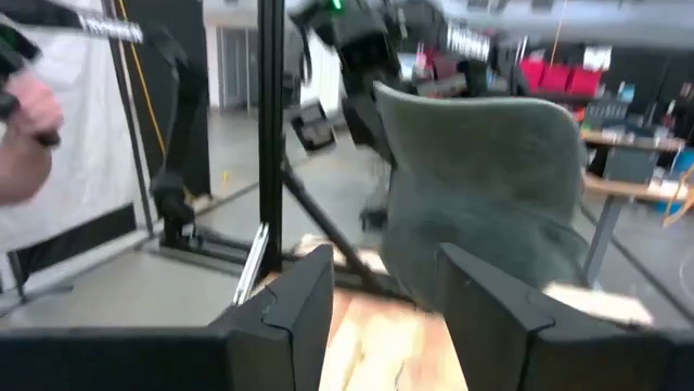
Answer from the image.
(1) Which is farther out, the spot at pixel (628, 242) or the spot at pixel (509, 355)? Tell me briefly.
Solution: The spot at pixel (628, 242) is more distant.
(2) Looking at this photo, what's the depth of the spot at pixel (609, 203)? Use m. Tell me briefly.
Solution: It's about 2.13 metres away.
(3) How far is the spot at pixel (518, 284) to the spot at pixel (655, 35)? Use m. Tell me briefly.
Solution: The distance is about 4.99 metres.
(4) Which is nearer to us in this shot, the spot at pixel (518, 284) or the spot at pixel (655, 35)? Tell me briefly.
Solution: The spot at pixel (518, 284), by the look of it.
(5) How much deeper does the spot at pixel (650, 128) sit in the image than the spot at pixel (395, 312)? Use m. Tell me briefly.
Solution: Looks like 2.81 metres.
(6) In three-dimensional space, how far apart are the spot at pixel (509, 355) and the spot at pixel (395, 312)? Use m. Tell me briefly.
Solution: I'd say 0.61 metres.
